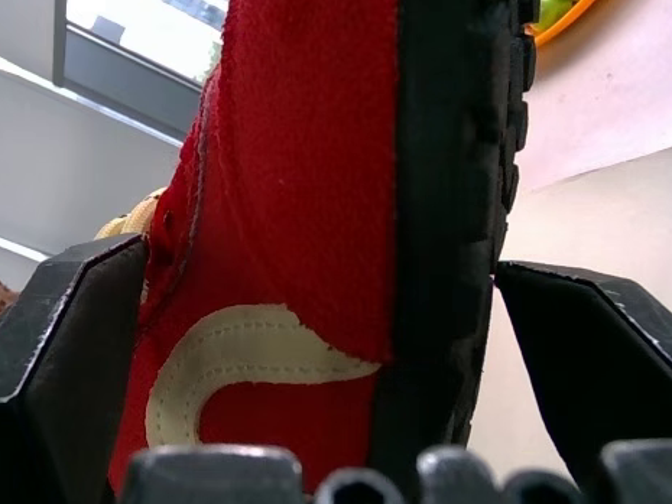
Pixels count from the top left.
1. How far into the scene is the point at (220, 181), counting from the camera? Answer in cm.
9.6
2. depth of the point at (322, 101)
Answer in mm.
81
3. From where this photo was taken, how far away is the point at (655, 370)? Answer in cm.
6.9
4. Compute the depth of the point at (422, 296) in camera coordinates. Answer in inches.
3.3
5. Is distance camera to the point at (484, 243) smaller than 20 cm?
yep
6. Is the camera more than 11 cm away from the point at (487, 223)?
nope
